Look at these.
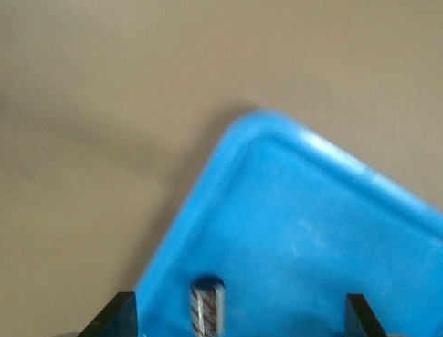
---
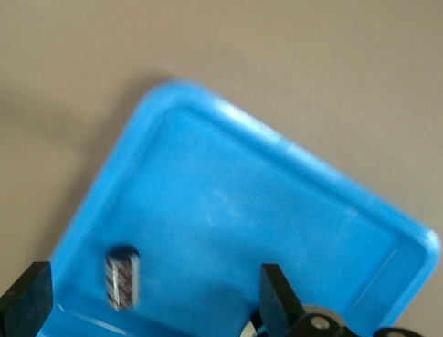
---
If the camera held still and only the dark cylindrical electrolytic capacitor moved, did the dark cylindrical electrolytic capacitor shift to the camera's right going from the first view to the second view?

no

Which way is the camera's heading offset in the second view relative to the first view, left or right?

right

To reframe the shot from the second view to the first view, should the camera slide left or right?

left

